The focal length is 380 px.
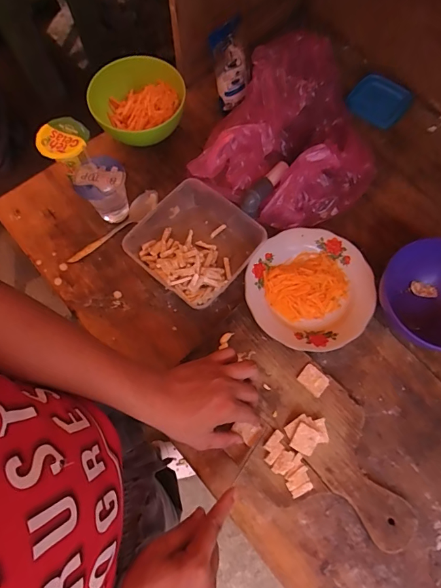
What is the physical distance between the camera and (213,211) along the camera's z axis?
0.609m

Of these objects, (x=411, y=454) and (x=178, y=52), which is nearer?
(x=411, y=454)

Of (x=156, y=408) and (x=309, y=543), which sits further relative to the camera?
(x=309, y=543)

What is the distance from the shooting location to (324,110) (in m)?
0.633

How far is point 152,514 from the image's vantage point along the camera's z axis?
0.494 meters

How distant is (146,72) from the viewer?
61.5 cm

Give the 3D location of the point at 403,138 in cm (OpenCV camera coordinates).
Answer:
(30.9, -26.3, 64.8)

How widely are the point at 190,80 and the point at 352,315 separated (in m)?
0.496

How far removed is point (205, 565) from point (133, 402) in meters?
0.173

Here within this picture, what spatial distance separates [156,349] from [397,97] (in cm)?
59.9

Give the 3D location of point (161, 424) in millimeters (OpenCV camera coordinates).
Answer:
(-64, 143, 421)

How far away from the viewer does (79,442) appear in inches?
13.04

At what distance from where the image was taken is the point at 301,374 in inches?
20.32

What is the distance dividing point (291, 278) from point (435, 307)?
21.0 centimetres

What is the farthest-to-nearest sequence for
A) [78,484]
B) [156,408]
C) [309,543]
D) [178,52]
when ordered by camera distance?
[178,52], [309,543], [156,408], [78,484]

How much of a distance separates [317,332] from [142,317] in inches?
9.94

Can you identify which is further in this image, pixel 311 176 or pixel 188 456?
pixel 311 176

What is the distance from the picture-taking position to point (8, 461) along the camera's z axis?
0.251 meters

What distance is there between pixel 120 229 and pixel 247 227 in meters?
0.201

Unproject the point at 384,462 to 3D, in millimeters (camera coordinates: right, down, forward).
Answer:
(213, 219, 497)

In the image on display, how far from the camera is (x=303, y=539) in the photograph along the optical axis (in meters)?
0.471

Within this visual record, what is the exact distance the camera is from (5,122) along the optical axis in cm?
155.3

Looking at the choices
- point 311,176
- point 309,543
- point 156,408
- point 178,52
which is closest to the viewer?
point 156,408
